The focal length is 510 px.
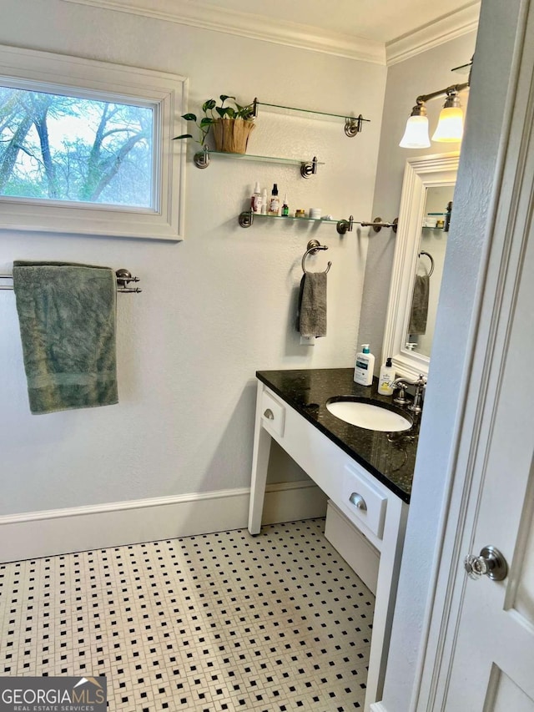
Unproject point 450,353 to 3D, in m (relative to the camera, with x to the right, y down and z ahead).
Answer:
(0.39, -0.01, 1.08)

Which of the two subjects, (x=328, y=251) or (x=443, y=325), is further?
(x=328, y=251)

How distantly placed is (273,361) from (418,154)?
106cm

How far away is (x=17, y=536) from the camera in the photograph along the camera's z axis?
7.06 feet

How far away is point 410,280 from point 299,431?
780mm

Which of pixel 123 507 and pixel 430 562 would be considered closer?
pixel 430 562

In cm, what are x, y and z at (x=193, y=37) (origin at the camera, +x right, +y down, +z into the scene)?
(-28, -120, 193)

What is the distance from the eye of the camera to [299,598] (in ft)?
6.79

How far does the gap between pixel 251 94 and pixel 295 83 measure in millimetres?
201

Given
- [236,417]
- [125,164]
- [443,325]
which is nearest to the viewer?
[443,325]

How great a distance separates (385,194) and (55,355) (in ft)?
5.02

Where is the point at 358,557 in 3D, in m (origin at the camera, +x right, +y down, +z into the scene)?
(0.40, 0.88, 2.22)

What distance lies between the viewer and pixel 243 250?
2.19m

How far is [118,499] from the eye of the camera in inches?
89.5

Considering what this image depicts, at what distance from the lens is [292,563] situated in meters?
2.28

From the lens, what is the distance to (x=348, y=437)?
160cm

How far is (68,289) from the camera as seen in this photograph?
6.22ft

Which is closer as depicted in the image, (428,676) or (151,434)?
(428,676)

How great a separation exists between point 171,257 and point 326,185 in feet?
2.49

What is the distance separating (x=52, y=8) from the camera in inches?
69.1

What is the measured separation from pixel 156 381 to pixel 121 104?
1103 mm

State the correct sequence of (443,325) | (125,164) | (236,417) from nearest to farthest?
(443,325)
(125,164)
(236,417)

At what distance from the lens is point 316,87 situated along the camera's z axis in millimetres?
2129
